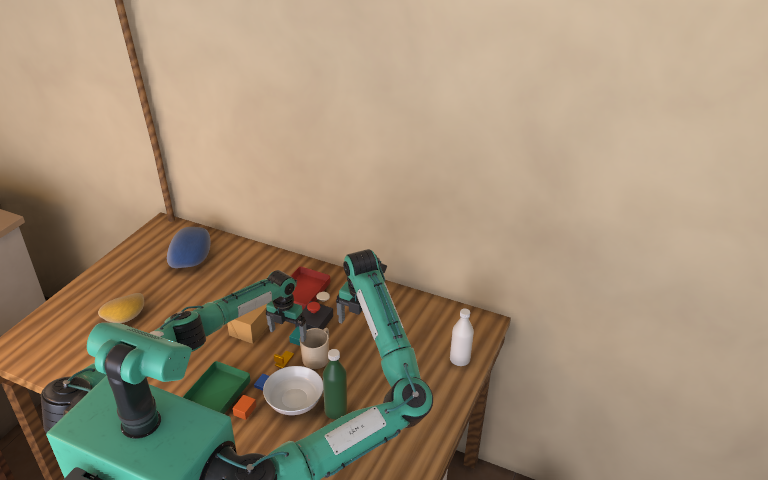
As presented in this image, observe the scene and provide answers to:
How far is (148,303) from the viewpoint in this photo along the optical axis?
2.604m

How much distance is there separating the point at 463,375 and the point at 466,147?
757mm

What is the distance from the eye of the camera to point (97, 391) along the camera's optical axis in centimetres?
151.7

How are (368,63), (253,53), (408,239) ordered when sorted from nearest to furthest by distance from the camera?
(368,63) < (253,53) < (408,239)

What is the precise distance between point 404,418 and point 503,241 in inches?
38.53

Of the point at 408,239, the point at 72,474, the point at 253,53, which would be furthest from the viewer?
the point at 408,239

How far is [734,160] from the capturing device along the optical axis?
1925 millimetres

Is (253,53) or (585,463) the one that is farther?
(585,463)

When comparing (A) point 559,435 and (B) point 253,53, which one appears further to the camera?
(A) point 559,435

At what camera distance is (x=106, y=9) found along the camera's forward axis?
2.583 m

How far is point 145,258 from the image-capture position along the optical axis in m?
2.822

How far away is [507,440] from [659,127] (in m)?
1.544

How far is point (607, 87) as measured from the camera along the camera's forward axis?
77.28 inches

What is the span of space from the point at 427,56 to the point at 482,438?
1686 mm

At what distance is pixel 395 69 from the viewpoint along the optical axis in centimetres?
221.3

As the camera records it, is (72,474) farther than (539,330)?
No

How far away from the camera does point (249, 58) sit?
7.973ft

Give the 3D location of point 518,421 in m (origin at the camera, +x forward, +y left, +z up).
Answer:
(2.856, -0.550, -0.742)

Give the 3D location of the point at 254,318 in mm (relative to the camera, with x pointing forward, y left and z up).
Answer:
(2416, 448, -271)

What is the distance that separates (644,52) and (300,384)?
56.43 inches

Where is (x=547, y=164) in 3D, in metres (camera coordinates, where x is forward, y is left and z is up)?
(2.171, -0.508, 0.235)

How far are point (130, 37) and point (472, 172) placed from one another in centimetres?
134.5

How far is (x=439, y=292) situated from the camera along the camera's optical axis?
265.3 centimetres
